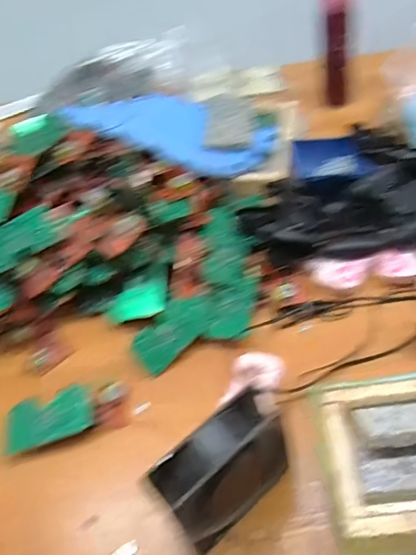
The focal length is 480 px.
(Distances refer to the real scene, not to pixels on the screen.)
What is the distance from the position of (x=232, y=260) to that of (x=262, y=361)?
0.155 m

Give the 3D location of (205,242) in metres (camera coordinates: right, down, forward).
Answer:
(-0.002, -0.049, 0.658)

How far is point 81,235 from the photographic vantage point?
0.638m

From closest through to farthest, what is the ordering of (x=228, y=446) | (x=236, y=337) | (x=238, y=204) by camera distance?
(x=228, y=446) → (x=236, y=337) → (x=238, y=204)

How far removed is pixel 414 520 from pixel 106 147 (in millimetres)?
570

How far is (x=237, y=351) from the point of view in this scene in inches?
22.67

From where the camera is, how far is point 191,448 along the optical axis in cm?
39.3

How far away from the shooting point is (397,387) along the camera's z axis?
468mm

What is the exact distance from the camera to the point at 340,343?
57.3 cm

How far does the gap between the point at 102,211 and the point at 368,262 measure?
357 millimetres

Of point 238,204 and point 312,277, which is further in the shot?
point 238,204

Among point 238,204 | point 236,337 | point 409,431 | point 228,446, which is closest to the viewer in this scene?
point 228,446

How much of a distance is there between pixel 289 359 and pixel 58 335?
0.969ft

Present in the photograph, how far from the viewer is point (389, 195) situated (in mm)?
634

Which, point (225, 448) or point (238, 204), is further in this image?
point (238, 204)

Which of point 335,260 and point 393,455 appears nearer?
point 393,455

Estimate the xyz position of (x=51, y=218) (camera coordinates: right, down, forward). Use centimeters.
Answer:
(-19.9, -7.8, 63.6)

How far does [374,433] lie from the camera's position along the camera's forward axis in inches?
17.68

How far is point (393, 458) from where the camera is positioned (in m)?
0.445

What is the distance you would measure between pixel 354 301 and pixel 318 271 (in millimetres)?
61

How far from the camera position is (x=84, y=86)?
36.26 inches

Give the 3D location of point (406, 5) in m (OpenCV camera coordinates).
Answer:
(0.948, -1.304, 2.113)

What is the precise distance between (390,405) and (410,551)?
0.394 ft
